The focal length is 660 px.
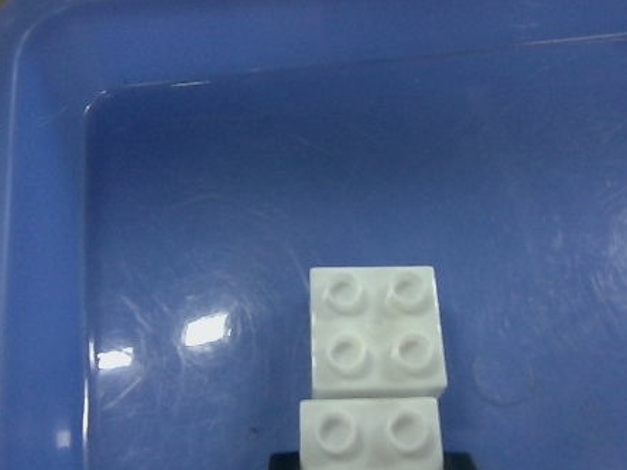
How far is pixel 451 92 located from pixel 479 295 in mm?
75

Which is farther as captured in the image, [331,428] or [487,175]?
[487,175]

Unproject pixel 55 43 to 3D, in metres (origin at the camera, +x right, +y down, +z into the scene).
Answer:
(-0.078, -0.058, 0.202)

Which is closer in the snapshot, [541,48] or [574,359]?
[574,359]

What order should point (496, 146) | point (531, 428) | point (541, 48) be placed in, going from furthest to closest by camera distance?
point (541, 48) → point (496, 146) → point (531, 428)

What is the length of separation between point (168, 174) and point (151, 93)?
0.03 meters

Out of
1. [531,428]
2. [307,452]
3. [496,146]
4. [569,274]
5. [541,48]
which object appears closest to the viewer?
[307,452]

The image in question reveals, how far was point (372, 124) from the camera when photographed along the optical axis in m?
0.22

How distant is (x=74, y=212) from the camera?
7.75 inches

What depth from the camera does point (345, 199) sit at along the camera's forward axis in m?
0.20

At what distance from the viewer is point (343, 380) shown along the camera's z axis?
0.15 m

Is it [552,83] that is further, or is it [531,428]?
[552,83]

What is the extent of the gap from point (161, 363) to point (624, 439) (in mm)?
123

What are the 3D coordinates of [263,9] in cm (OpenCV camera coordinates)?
(-1.6, -7.2, 21.1)

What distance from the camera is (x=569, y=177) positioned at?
20.7 centimetres

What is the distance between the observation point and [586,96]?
8.79 inches

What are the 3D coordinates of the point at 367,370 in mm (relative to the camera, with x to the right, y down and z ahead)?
(13, 32, 156)

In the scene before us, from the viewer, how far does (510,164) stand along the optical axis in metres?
0.21

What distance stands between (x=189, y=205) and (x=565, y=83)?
0.438 feet

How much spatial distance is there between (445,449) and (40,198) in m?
0.13

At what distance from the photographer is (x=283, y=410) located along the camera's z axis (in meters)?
0.17

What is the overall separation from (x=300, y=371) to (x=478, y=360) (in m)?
0.05

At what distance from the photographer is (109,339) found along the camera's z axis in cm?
17.9
